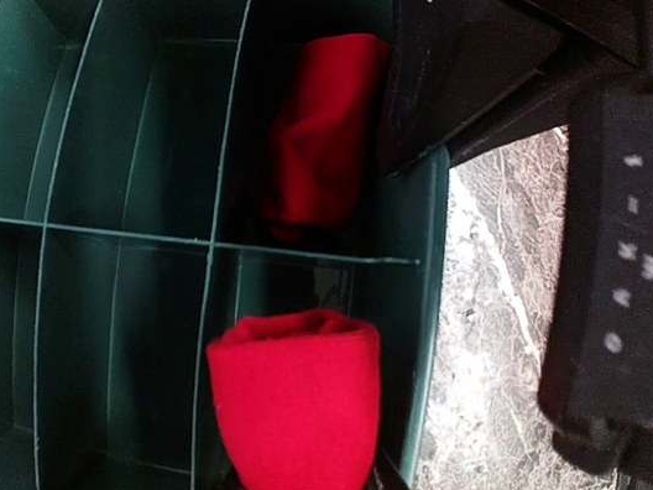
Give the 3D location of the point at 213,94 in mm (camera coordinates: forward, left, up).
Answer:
(191, 54, 73)

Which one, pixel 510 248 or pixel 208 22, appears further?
pixel 510 248

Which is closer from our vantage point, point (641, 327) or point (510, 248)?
point (641, 327)

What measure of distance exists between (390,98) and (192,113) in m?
0.107

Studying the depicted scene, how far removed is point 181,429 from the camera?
17.7 cm

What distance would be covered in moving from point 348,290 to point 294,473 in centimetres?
11.9

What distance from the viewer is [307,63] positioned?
0.510ft

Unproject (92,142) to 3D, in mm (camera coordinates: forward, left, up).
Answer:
(142, 89, 39)

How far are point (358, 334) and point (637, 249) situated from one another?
49mm

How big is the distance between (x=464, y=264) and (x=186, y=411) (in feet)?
0.485

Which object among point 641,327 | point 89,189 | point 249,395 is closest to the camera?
point 641,327

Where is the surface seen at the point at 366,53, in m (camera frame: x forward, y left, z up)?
(0.146, -0.015, 0.070)

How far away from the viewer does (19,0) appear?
138 mm

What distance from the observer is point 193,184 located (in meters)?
0.188

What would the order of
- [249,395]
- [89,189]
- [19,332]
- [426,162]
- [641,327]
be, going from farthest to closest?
[19,332] → [89,189] → [426,162] → [249,395] → [641,327]

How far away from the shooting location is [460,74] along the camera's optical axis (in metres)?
0.078

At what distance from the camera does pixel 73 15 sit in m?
0.166

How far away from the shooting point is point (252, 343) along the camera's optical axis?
7.0 cm

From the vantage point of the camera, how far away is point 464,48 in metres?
0.070

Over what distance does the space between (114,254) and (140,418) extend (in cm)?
7.9

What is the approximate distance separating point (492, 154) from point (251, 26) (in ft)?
0.435

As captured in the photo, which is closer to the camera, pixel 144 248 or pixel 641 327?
pixel 641 327

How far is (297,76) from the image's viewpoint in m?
0.160
